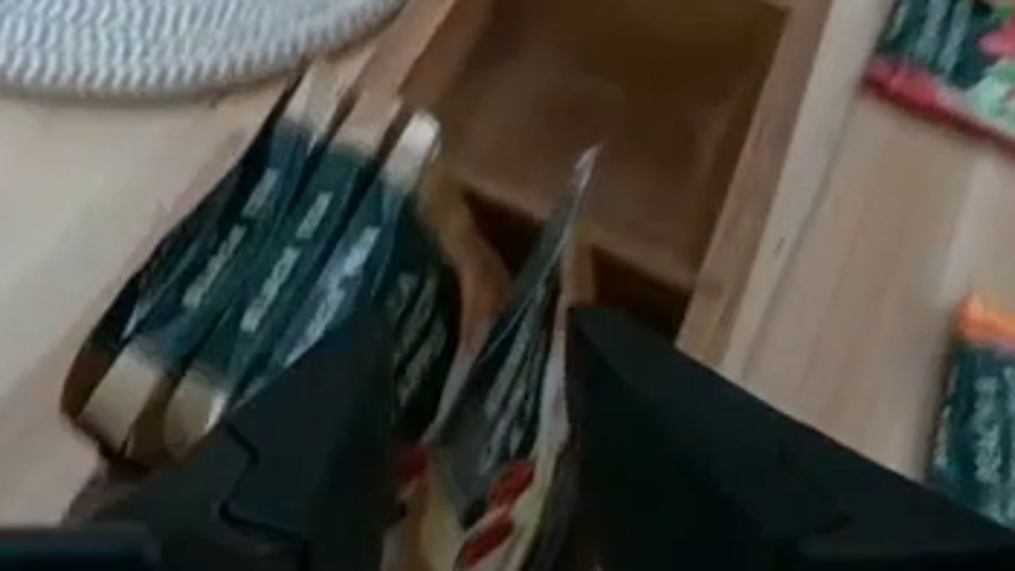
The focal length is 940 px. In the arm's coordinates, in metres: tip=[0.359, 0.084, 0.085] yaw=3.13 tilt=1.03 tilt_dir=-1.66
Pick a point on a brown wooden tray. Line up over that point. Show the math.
Brown wooden tray: at (740, 36)
Going straight down, the gripper lands at: (455, 432)
Error right in the picture ≈ 0.070 m
Error up in the picture ≈ 0.104 m
Picture right, in the arm's axes = (cos(yaw), sin(yaw)) = (cos(3.13), sin(3.13)) = (-1.000, 0.012)
Picture up, in the arm's axes = (-sin(yaw), cos(yaw)) = (-0.012, -1.000)
Move = error right × picture right + error up × picture up = 0.070 × (-1.000, 0.012) + 0.104 × (-0.012, -1.000) = (-0.071, -0.103) m
Target = tip + move = (0.359, 0.084) + (-0.071, -0.103) = (0.288, -0.019) m
Length of the move = √((-0.071)² + (-0.103)²) = 0.125 m
Lined up already (within 0.02 m)? 0.125 ≥ 0.02, so no
